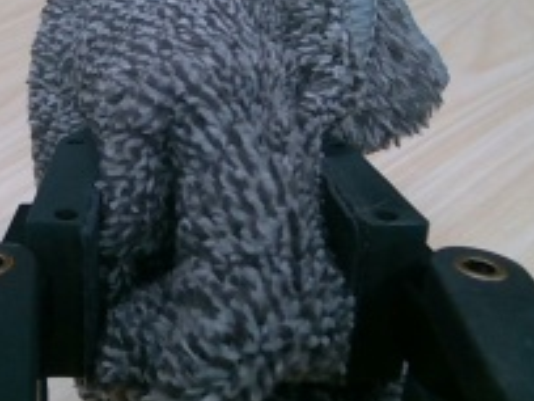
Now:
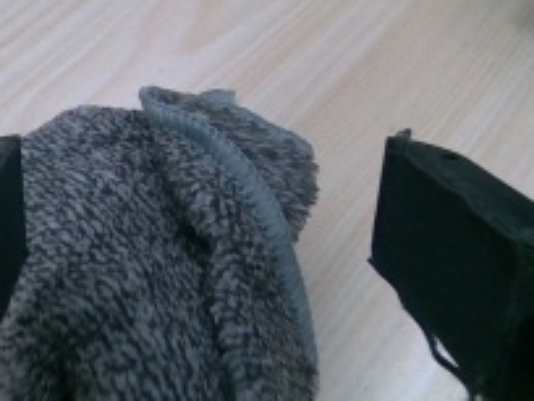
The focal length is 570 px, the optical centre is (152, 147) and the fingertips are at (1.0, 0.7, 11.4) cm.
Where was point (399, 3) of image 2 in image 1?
out of view
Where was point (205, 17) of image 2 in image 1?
[487, 50]
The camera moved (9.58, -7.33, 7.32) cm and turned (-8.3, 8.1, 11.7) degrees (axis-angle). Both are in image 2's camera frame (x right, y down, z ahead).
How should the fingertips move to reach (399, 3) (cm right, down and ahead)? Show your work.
Same point in image 1: out of view, so can't triangulate
Depth ≈ 24.3 cm
Right of the camera = (x - centre x) · depth / focal length = (399 - 152) · 24.3 / 570 = 10.5 cm
Down from the camera = (y - centre y) · depth / focal length = (3 - 147) · 24.3 / 570 = -6.1 cm
From the fingertips = (right, down, depth) - fingertips = (10.5, -6.1, 24.3) - (1.0, 0.7, 11.4) = (9.5, -6.8, 12.9) cm
Would closing now pinch that exact spot? no
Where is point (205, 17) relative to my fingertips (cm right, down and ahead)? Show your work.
Same point in image 1: (487, 50)
Lens distortion: small
With the camera's turn undone = (487, 50) rotated by (8.3, -8.1, -11.7) degrees = (365, -85)
Parallax in x = 365 - 205 = 160 px
Pixels from centre = 365 - 152 = 213 px
Depth = (focal length · move right - pixels from centre · move ahead) / parallax = (570 · 9.58 - 213 · 7.32) / 160 = (5460.6 - 1559.16) / 160 = 3901.44 / 160 = 24.4 cm
Right of the camera = (x - centre x) · depth / focal length = (205 - 152) · 24.4 / 570 = 2.3 cm
Down from the camera = (y - centre y) · depth / focal length = (17 - 147) · 24.4 / 570 = -5.6 cm
From the fingertips = (right, down, depth) - fingertips = (2.3, -5.6, 24.4) - (1.0, 0.7, 11.4) = (1.3, -6.3, 13.0) cm
Would closing now pinch that exact spot? no
